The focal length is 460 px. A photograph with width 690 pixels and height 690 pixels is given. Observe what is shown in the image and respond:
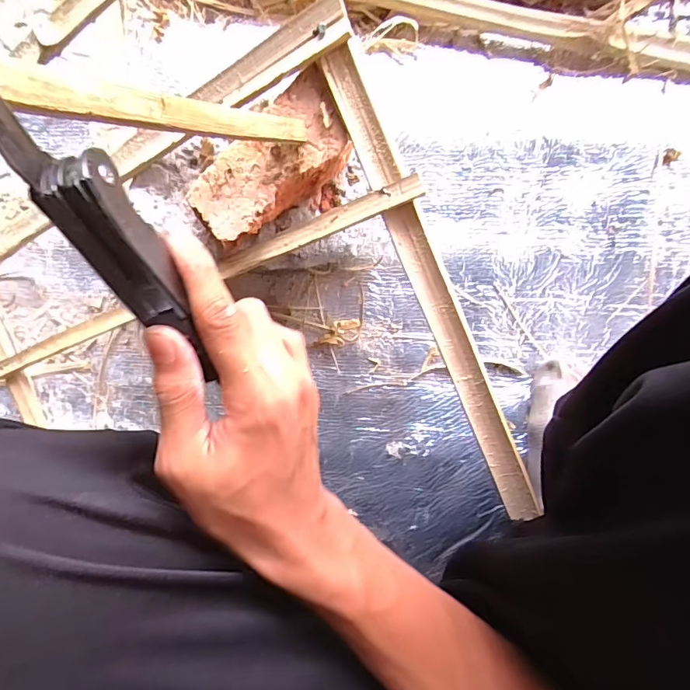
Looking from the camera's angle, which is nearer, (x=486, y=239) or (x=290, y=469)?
(x=290, y=469)

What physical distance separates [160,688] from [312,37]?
1.245ft

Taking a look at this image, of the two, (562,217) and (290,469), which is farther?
(562,217)

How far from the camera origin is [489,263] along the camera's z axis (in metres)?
0.462

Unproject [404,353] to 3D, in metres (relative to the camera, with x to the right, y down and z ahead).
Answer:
(0.063, 0.009, 0.488)

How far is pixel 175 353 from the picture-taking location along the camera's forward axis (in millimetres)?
207

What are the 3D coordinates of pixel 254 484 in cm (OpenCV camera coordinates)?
(-4.4, 6.8, 22.4)

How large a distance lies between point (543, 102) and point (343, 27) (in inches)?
9.38

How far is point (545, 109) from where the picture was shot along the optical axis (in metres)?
0.439

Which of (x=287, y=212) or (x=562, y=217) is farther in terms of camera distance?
(x=562, y=217)

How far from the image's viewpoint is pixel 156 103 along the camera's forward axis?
0.692 feet

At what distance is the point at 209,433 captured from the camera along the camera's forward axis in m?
0.222

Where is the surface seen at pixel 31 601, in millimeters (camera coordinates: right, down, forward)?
(-131, 107, 192)

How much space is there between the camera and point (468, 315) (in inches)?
18.71

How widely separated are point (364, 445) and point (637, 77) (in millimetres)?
442

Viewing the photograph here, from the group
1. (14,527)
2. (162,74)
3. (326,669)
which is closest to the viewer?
(14,527)

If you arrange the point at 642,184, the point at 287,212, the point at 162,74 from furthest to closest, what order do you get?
the point at 162,74, the point at 642,184, the point at 287,212

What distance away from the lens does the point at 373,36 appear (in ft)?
1.489

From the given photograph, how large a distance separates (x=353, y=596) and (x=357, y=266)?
1.052ft

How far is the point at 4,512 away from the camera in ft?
0.629

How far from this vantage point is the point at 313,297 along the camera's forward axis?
49.1 centimetres

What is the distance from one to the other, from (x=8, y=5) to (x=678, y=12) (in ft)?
2.226

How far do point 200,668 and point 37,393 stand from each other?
43.8cm
